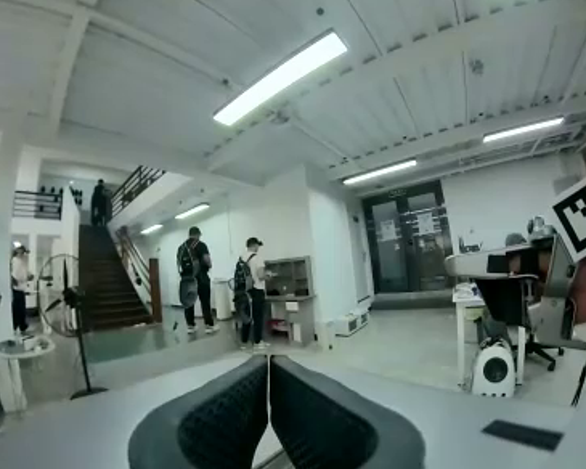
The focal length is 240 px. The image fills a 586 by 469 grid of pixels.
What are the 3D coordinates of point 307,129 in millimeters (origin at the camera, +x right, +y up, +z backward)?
(197, 1324, -2929)

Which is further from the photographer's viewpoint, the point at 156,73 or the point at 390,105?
the point at 390,105

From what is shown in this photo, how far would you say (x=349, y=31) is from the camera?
1.567 metres

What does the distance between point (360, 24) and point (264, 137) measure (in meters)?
1.538

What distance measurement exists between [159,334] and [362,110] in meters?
4.060

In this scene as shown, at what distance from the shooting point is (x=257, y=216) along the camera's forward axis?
4255 mm

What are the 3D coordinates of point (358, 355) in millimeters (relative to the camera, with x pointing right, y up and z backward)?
(815, -1457, -2739)

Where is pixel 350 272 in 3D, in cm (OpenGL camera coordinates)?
(108.3, -70.1, -448.5)

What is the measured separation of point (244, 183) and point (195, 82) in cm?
212.1

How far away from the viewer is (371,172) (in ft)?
12.053

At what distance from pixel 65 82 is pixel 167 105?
0.993 metres

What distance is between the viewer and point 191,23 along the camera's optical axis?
1.280 meters

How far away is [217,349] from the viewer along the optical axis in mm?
3060

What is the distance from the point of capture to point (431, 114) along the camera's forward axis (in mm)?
2849

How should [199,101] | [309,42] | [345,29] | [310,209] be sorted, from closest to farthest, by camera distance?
1. [309,42]
2. [345,29]
3. [199,101]
4. [310,209]

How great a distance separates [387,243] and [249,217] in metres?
3.218

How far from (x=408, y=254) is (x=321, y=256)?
258.6 cm

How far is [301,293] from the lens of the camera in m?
3.646

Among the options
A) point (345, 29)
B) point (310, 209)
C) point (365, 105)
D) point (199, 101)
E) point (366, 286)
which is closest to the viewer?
point (345, 29)

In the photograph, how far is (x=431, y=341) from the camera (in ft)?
9.250

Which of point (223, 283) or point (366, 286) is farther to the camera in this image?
point (366, 286)

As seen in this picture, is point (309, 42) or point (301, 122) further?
point (301, 122)

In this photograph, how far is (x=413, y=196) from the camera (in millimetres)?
5234
